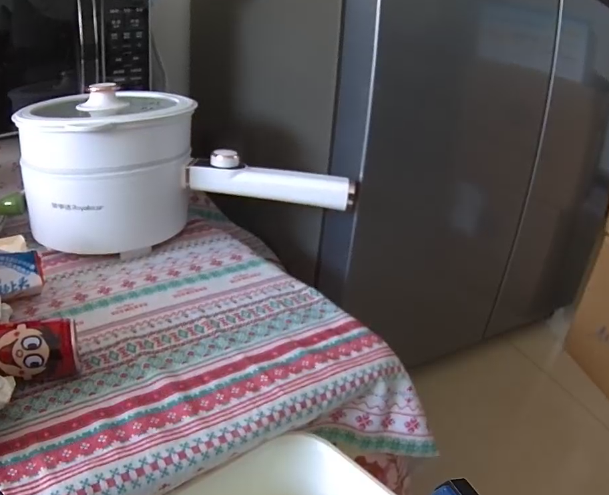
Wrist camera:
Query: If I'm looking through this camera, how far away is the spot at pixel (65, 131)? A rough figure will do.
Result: about 48 cm
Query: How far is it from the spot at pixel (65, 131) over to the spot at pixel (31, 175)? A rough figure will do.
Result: about 9 cm
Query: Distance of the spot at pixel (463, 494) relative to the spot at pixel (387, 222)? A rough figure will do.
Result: about 62 cm
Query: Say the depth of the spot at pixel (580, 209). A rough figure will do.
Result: about 104 cm
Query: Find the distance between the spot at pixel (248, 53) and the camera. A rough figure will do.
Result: about 81 cm
